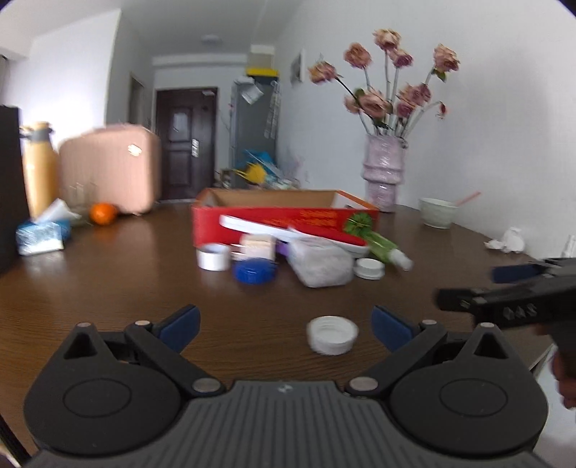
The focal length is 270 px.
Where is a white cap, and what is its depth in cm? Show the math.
Pixel: (332, 335)
Opposite edges: (306, 335), (358, 335)
Span in pixels = 358 - 306 = 52 px
Physical span: about 4.4 cm
Distance = focal length * physical span / span in pixels = 270 * 4.4 / 52 = 22.8 cm
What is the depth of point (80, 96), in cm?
190.1
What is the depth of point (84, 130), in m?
2.05
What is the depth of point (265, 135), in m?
3.07
